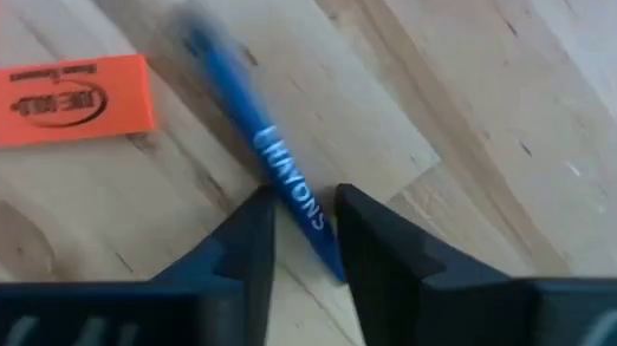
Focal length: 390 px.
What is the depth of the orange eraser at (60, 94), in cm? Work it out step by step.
Real size ≈ 1.9 cm
Opposite edges: (57, 63), (66, 140)
Size in pixels = √((66 - 57)² + (140 - 63)²) = 78 px
Depth = focal length × real size / size in pixels = 390 × 1.9 / 78 = 9.5 cm
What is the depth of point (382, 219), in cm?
8.3
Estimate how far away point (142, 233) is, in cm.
10.6
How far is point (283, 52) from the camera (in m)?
0.099
